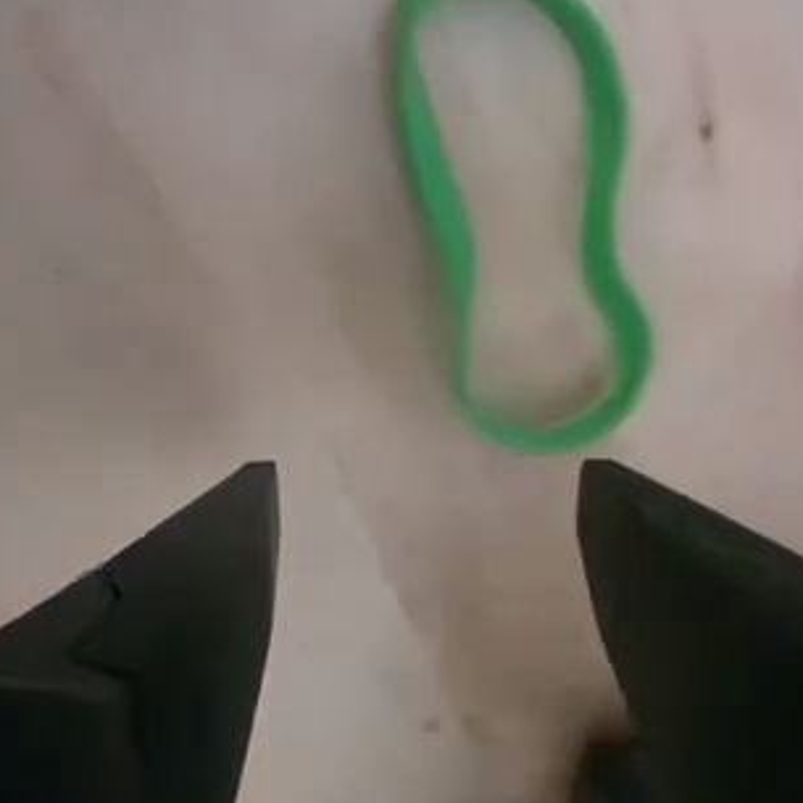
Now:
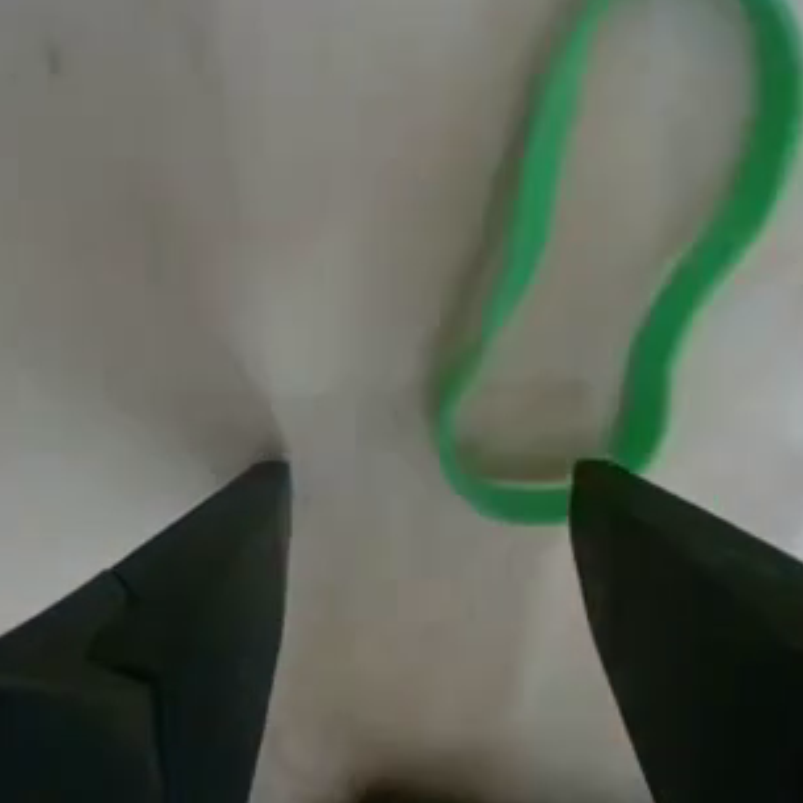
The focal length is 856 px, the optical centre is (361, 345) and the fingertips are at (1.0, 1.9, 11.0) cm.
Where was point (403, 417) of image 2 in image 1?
[436, 403]
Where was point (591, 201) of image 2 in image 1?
[488, 177]
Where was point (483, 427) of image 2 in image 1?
[508, 382]
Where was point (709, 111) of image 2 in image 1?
[542, 83]
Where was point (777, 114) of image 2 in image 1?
[598, 66]
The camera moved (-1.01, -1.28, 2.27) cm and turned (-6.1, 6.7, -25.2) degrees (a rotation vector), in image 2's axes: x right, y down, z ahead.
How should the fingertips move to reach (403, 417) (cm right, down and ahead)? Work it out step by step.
In image 1: (436, 403)
Lens distortion: small
Without the rotation = (436, 403) rotated by (6.1, -6.7, 25.2) degrees = (327, 319)
Disparity in y = 319 − 417 = -98 px
Pixels from centre = 319 − 345 = -26 px
Depth = (focal length × move down − pixels from centre × move ahead) / disparity = (856 × (-1.28) − (-26) × 2.27) / (-98) = (-1095.68 − (-59.02)) / (-98) = -1036.66 / (-98) = 10.6 cm
Right of the camera = (x − centre x) × depth / focal length = (403 − 361) × 10.6 / 856 = 0.5 cm
Down from the camera = (y − centre y) × depth / focal length = (417 − 345) × 10.6 / 856 = 0.9 cm
Offset = (right, down, depth) − fingertips = (0.5, 0.9, 10.6) − (1.0, 1.9, 11.0) = (-0.5, -1.0, -0.4) cm
Between the fingers? maybe
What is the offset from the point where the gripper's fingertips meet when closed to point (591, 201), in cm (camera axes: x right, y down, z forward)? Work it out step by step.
In image 1: (488, 177)
Lens distortion: small
Without the rotation = (488, 177) rotated by (6.1, -6.7, 25.2) degrees = (471, 136)
Disparity in x = 471 − 591 = -120 px
Pixels from centre = 471 − 361 = 110 px
Depth = (focal length × move right − pixels from centre × move ahead) / disparity = (856 × (-1.01) − 110 × 2.27) / (-120) = (-864.56 − 249.7) / (-120) = -1114.26 / (-120) = 9.3 cm
Right of the camera = (x − centre x) × depth / focal length = (591 − 361) × 9.3 / 856 = 2.5 cm
Down from the camera = (y − centre y) × depth / focal length = (201 − 345) × 9.3 / 856 = -1.6 cm
Offset = (right, down, depth) − fingertips = (2.5, -1.6, 9.3) − (1.0, 1.9, 11.0) = (1.5, -3.5, -1.7) cm
Between the fingers? no
